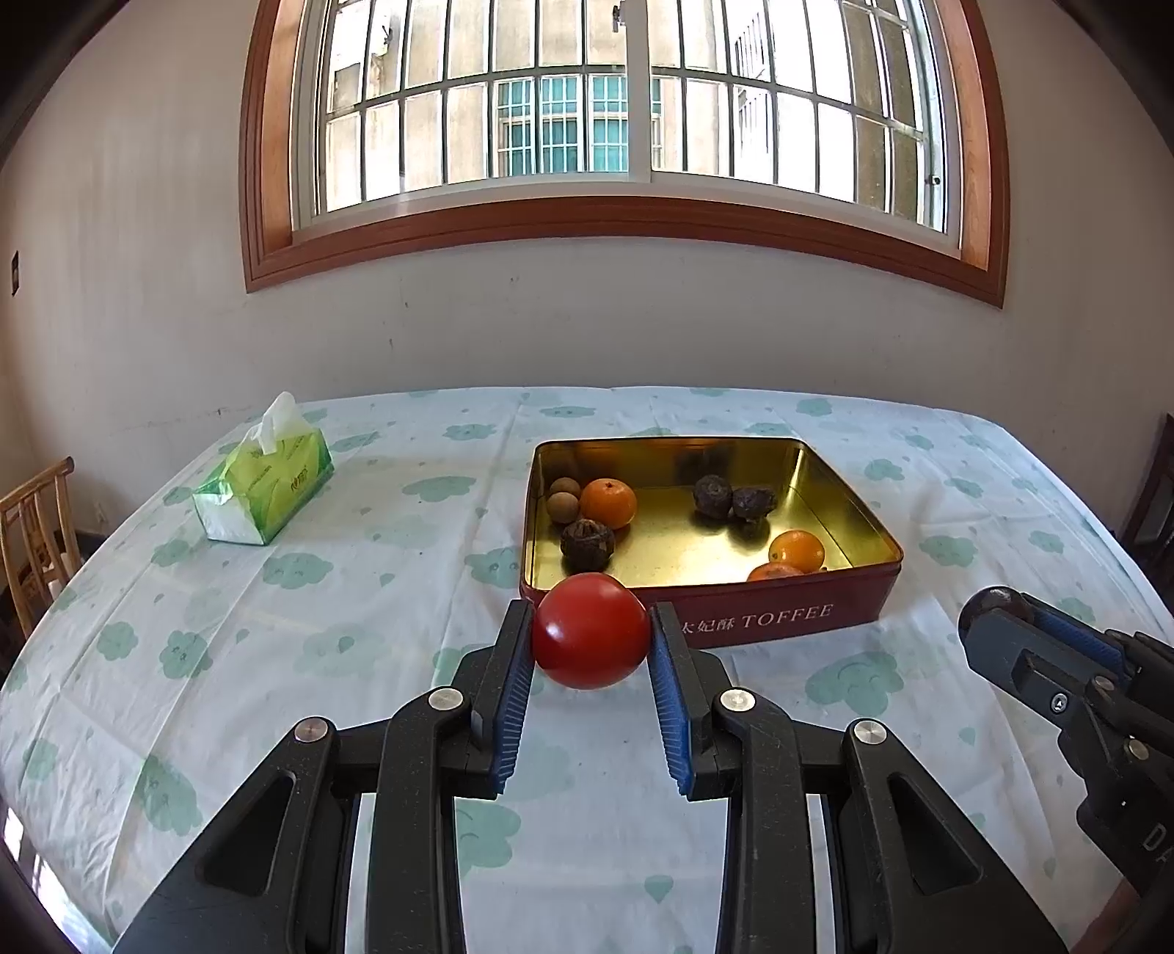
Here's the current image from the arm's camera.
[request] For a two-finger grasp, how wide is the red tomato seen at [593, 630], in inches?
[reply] 1.2
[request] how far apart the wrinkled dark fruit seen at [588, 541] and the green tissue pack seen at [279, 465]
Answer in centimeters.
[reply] 29.9
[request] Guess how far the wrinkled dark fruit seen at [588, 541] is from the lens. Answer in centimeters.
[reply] 30.5
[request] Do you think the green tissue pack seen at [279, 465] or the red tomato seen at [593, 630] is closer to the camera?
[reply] red tomato
